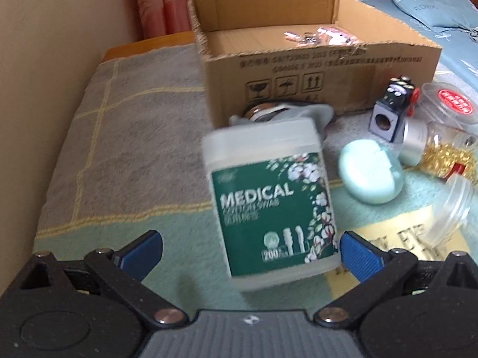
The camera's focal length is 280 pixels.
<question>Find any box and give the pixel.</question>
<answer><314, 66></answer>
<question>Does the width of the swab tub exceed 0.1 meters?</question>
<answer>no</answer>
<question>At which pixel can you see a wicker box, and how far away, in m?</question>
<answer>This image doesn't seem to have a wicker box in it.</answer>
